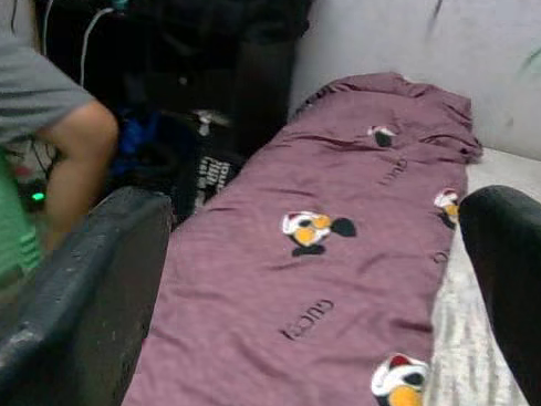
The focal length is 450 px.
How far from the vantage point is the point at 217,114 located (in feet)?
3.902

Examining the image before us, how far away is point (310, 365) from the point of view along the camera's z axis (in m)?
0.535

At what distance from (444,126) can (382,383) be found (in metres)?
0.796

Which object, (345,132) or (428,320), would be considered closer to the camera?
(428,320)

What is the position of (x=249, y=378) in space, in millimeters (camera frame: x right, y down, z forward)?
(-23, 193, 513)

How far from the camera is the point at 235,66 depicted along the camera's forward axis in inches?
43.06

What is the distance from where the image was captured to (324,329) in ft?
1.934

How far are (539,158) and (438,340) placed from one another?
855 millimetres

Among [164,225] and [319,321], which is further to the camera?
[319,321]

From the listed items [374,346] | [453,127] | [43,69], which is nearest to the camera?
[374,346]

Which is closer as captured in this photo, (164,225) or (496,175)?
(164,225)

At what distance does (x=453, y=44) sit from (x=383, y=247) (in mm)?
735

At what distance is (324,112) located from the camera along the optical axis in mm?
1155

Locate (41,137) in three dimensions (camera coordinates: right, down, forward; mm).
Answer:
(-473, -136, 943)

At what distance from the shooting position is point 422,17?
1195 mm

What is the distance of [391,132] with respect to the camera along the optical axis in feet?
3.630

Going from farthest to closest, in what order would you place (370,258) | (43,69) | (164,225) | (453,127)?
(453,127) → (43,69) → (370,258) → (164,225)

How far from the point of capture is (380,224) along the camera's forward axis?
2.669 feet

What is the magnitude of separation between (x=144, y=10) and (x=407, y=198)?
0.771 metres

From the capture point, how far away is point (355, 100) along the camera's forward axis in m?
1.197

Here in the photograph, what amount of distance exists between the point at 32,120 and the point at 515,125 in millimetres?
1190

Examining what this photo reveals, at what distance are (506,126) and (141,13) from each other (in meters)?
1.015

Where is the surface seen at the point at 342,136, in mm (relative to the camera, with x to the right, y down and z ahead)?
(172, -159, 1066)
